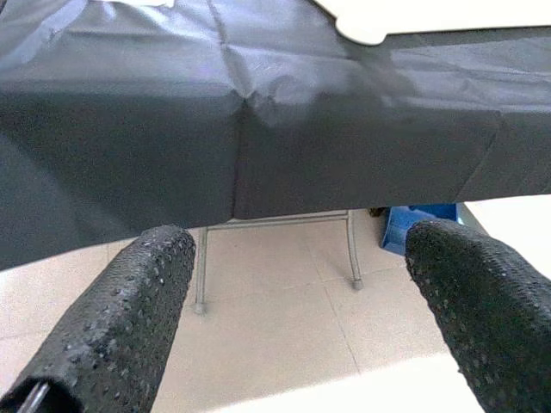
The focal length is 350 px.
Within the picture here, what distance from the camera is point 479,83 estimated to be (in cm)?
34.5

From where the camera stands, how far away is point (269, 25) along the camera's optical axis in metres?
0.319

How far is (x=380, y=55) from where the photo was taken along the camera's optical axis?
331 millimetres

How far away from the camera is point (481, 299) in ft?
0.229

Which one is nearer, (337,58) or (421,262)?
(421,262)

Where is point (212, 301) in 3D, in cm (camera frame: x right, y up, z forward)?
(-17.3, -24.7, 89.3)

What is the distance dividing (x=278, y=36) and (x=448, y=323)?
0.962ft

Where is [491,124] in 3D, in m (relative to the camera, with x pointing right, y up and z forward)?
(0.198, 0.077, 0.323)

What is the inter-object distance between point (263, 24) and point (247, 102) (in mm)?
128

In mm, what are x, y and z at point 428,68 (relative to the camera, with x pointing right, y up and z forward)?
(146, 135, 338)

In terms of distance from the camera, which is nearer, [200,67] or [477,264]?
[477,264]

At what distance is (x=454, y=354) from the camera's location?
0.260 feet

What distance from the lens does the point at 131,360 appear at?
0.061 m

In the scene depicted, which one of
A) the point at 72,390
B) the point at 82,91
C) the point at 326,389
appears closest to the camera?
the point at 72,390

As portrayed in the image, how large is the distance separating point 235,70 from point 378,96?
120mm

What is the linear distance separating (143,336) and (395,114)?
0.888 feet

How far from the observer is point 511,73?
0.376 meters

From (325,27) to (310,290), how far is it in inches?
30.25

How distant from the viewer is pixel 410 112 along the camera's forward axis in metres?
0.292

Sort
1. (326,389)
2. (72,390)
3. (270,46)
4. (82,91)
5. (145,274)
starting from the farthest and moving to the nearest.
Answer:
(326,389) → (270,46) → (82,91) → (145,274) → (72,390)

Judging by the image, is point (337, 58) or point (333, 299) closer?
point (337, 58)

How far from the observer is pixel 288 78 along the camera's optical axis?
266mm

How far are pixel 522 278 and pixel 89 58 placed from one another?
256 millimetres
